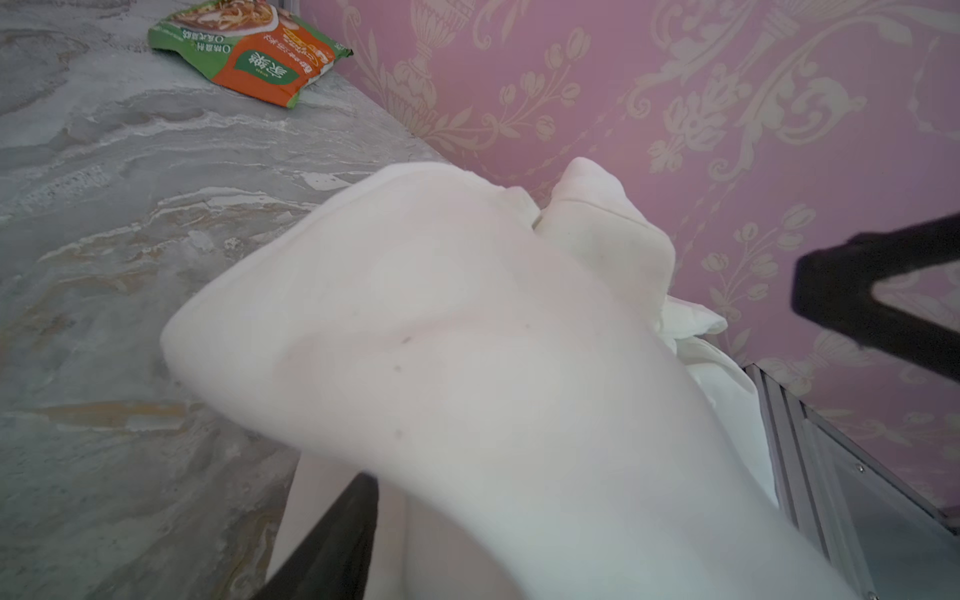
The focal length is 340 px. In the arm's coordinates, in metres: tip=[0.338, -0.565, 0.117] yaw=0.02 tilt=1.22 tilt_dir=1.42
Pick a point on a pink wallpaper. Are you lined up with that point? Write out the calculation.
Pink wallpaper: pixel (768, 117)
Spot straight below the gripper: (386, 539)
Offset right in the picture ≈ 0.244 m
Offset up in the picture ≈ 0.276 m
Picture right, in the arm's axes = (cos(yaw), sin(yaw)) = (cos(0.02), sin(0.02)) = (1.000, 0.020)
Picture up, in the arm's axes = (-sin(yaw), cos(yaw)) = (-0.020, 1.000)
Move = offset right × picture right + offset up × picture up = 0.244 × (1.000, 0.020) + 0.276 × (-0.020, 1.000) = (0.238, 0.281) m
New position = tip + move = (0.338, -0.565) + (0.238, 0.281) = (0.576, -0.284) m
Distance to move = √(0.238² + 0.281²) = 0.368 m
Lined up (within 0.02 m)? 0.368 ≥ 0.02, so no
